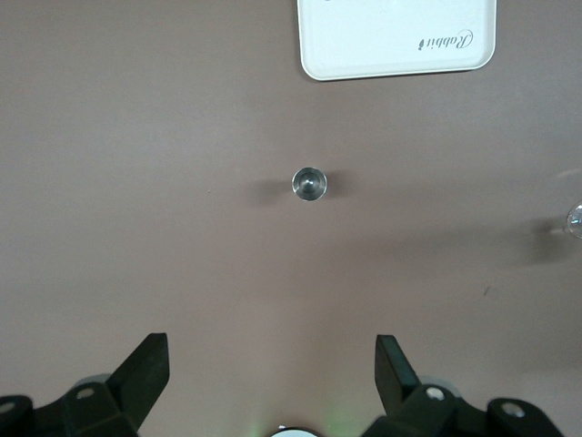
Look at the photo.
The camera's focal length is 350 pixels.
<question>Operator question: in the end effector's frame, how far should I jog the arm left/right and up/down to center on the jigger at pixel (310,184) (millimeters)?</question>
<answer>right by 33, up by 86</answer>
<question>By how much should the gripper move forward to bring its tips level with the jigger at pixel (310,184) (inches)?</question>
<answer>13.3</answer>
